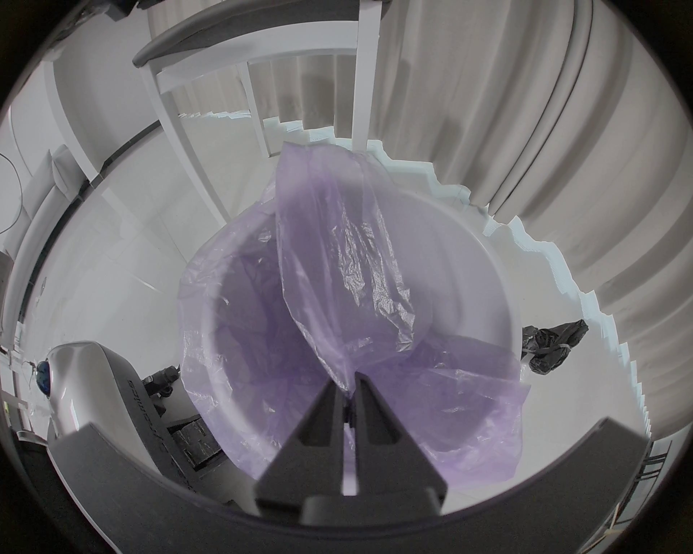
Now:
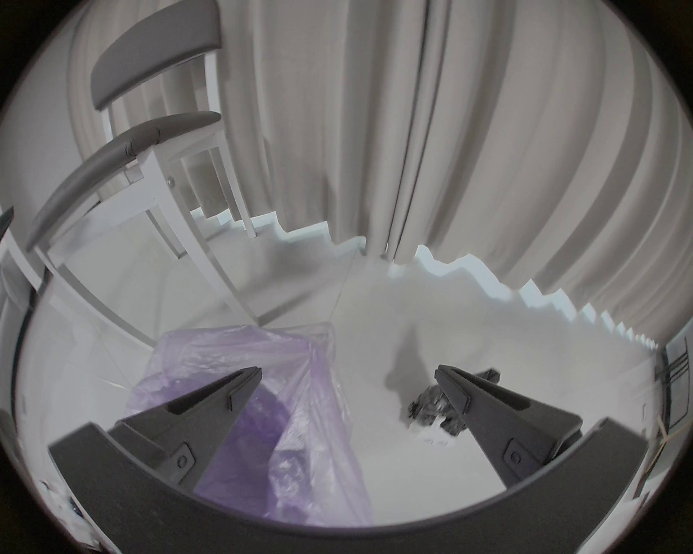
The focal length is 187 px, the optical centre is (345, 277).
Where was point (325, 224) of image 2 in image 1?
[430, 165]
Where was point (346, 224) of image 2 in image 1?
[458, 169]
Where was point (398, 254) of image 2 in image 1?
[499, 213]
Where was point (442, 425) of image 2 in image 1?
[530, 362]
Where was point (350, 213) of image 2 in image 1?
[465, 159]
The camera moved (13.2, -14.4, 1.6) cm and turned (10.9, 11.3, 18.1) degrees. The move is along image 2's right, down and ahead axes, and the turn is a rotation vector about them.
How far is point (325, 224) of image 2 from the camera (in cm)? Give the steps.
Same point in image 1: (430, 165)
Lens distortion: too large to triangulate
Depth: about 71.0 cm
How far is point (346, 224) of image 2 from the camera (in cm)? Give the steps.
Same point in image 1: (458, 169)
Lens distortion: too large to triangulate
Depth: about 56.4 cm
